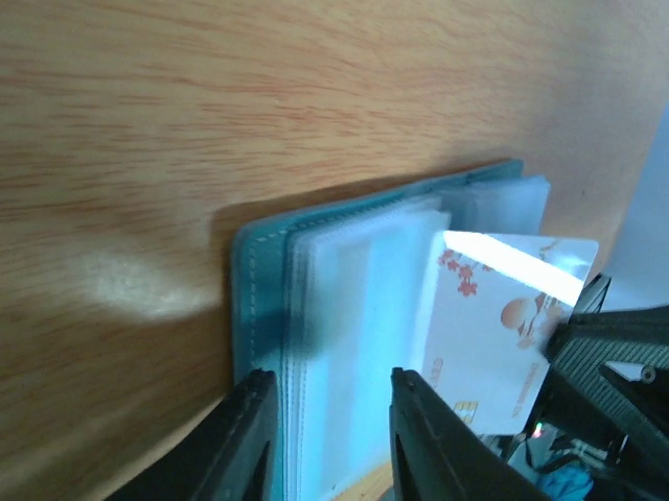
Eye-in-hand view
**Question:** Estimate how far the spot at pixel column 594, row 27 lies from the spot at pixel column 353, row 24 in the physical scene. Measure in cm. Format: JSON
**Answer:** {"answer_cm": 19.5}

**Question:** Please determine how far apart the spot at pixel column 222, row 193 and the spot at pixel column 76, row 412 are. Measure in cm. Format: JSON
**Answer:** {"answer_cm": 4.7}

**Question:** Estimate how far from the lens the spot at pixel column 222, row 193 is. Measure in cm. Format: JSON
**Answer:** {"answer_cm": 8.0}

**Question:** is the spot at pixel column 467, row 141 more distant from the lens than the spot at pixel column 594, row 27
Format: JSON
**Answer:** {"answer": false}

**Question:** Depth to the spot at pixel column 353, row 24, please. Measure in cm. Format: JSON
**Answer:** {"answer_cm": 9.2}

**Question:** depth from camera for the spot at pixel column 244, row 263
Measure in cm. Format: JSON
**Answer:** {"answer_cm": 8.5}

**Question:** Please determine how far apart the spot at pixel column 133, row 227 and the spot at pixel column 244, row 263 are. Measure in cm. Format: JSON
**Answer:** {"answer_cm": 2.3}

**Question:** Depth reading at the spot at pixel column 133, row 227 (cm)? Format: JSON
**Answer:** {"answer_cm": 6.9}

